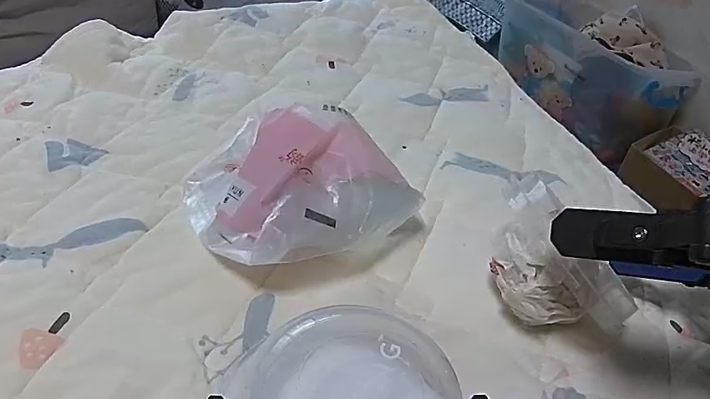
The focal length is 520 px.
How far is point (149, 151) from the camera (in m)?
0.309
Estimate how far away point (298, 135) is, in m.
0.243
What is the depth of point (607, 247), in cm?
16.8
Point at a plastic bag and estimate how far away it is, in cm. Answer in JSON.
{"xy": [301, 186], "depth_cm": 23.1}
